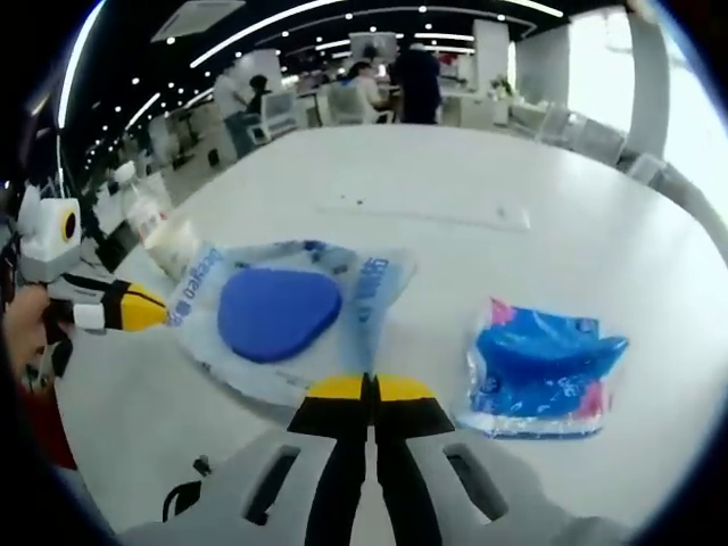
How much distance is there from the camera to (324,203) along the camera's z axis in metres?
0.342

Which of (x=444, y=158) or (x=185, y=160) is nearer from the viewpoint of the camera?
(x=444, y=158)

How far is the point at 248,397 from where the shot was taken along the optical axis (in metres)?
0.148

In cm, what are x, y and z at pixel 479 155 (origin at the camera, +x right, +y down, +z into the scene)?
(24.6, -25.2, 45.7)

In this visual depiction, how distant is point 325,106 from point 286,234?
11.039 feet

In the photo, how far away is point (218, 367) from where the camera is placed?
146 millimetres

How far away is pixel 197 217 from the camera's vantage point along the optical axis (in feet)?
1.267

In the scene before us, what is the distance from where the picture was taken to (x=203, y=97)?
299.3 cm

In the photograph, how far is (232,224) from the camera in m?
0.337

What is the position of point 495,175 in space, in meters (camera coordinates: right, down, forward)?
(0.230, -0.169, 0.374)

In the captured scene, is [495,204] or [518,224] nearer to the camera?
[518,224]

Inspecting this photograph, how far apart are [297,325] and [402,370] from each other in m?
0.083

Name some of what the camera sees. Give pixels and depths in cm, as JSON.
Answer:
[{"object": "glossy blue plastic-wrapped tissue pack", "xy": [540, 370], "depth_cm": 11.7}]

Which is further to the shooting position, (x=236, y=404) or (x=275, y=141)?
(x=275, y=141)

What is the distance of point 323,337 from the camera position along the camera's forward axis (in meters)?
0.170

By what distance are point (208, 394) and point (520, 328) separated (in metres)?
0.260

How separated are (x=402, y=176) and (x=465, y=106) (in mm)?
2593

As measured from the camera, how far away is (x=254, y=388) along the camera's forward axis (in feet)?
0.453
